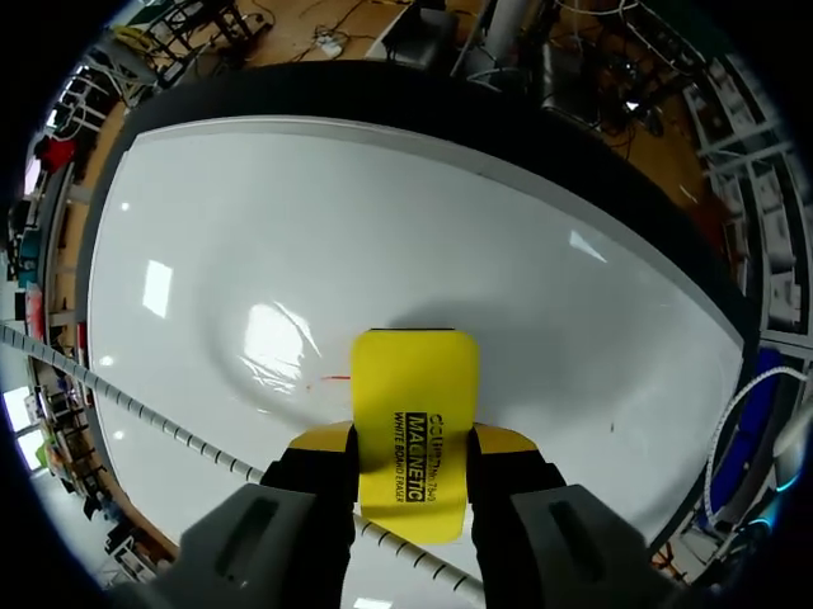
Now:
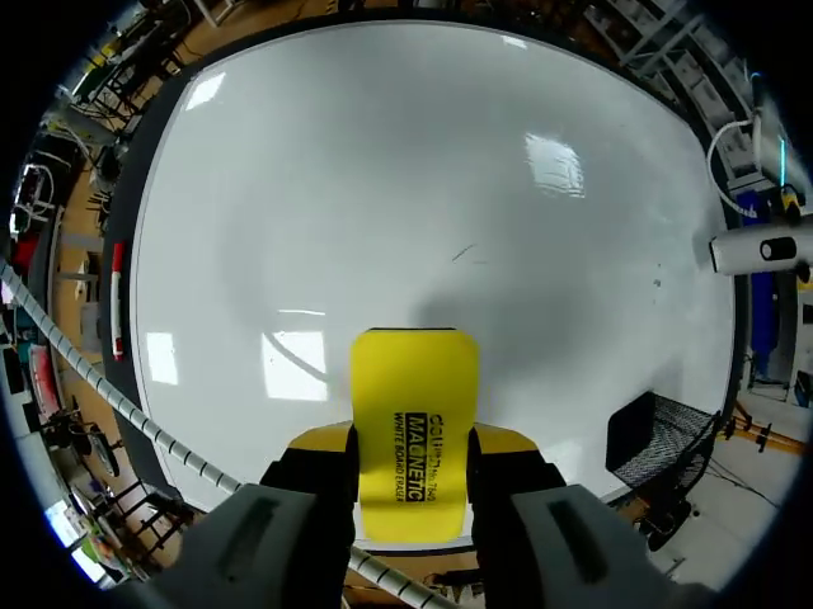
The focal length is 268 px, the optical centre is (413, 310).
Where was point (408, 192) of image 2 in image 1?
[239, 479]
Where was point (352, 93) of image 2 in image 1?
[196, 333]
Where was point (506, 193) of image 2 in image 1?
hidden
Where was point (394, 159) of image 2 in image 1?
[228, 449]
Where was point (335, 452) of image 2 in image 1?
on the gripper
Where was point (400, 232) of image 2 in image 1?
hidden
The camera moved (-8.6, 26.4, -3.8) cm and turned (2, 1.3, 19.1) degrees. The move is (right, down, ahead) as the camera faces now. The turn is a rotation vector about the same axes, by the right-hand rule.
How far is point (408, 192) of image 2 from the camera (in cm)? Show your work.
In image 1: (239, 479)
Lens distortion: too large to triangulate
Depth by eye ≈ 17.8 cm
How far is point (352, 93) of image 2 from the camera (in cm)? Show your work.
In image 1: (196, 333)
Lens distortion: too large to triangulate
Depth by eye ≈ 17.6 cm
